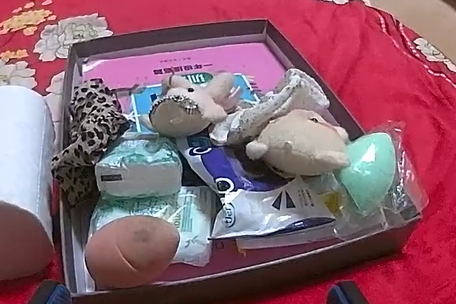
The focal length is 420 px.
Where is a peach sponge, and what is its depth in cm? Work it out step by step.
Pixel: (132, 253)
Opposite edges: (130, 216), (134, 287)
Span in the image = √((134 - 130)² + (287 - 216)²) = 71 px
True span ≈ 3.7 cm
Distance from the camera = focal length × true span / span in the image = 420 × 3.7 / 71 = 21.9 cm
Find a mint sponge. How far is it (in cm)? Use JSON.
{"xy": [372, 172], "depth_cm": 24.2}
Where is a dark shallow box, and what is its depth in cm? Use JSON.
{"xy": [379, 240], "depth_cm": 24.3}
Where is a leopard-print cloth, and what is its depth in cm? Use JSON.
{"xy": [88, 132], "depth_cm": 26.4}
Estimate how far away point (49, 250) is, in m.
0.26
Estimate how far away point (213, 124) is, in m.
0.29
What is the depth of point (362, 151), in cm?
24.7
